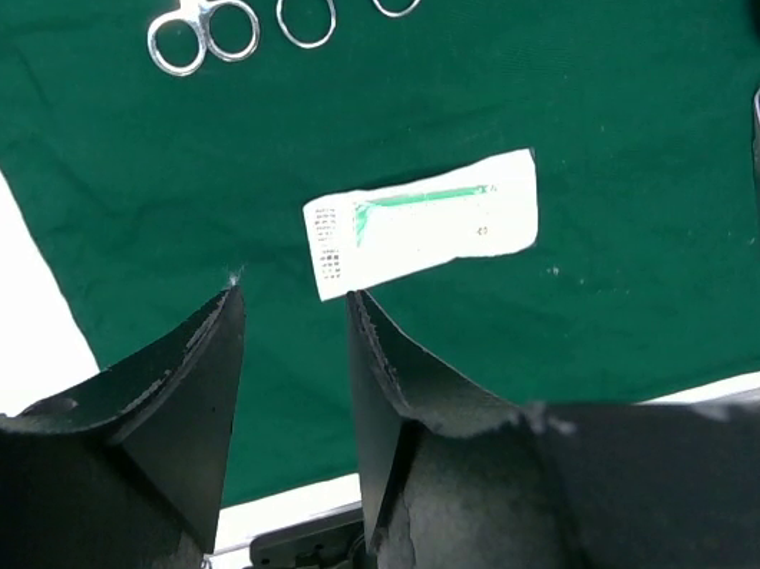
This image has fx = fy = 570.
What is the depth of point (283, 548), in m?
0.40
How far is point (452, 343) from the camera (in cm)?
34.5
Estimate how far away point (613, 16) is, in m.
0.28
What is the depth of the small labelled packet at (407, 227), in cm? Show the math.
True size ~ 12.9 cm
Edges: (309, 252), (535, 195)
Size in pixels = sqrt((535 - 309)**2 + (252 - 195)**2) = 233 px
Depth = focal length * true size / size in pixels = 570 * 12.9 / 233 = 31.6 cm
